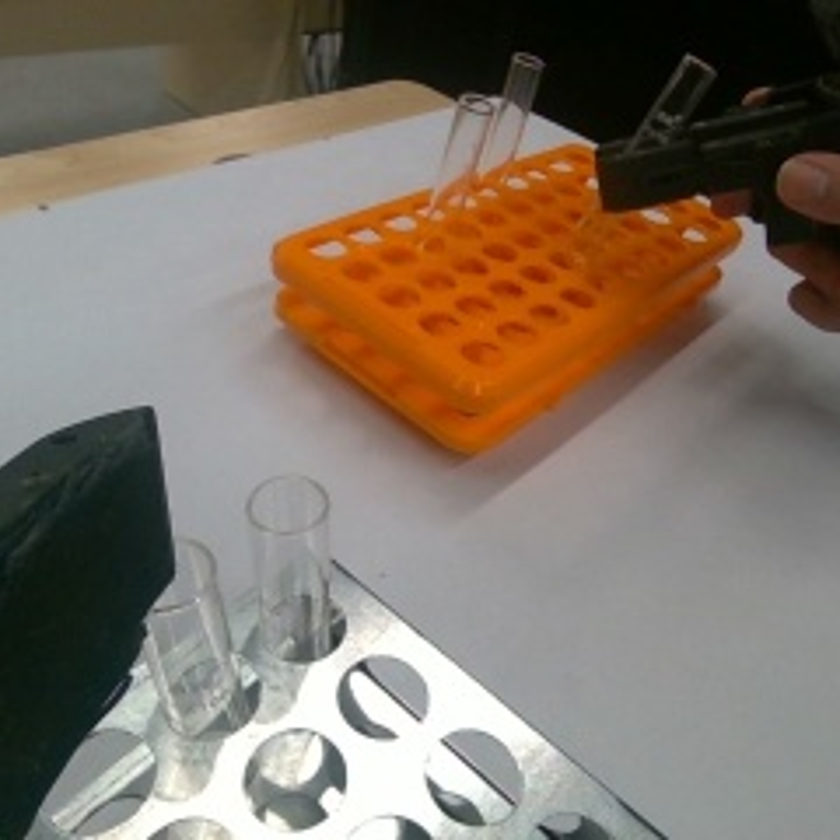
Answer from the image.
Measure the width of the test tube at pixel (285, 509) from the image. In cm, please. 1.4 centimetres.
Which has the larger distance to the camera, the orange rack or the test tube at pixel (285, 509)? The orange rack.
